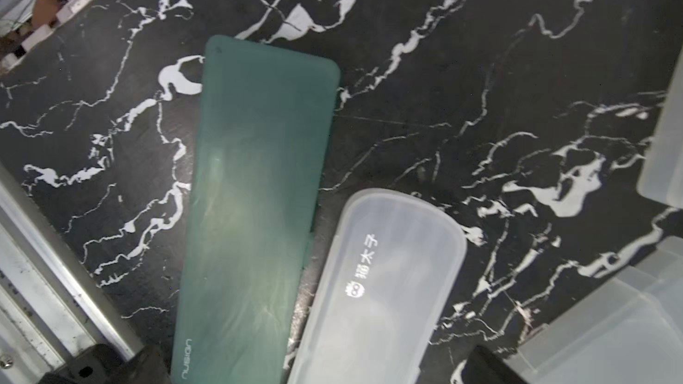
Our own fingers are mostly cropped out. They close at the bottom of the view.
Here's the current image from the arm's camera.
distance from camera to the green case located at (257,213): 17.1 centimeters
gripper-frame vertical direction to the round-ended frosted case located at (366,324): down
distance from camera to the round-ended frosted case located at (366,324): 18.9 centimeters
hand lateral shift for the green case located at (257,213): left: 3.2 centimeters
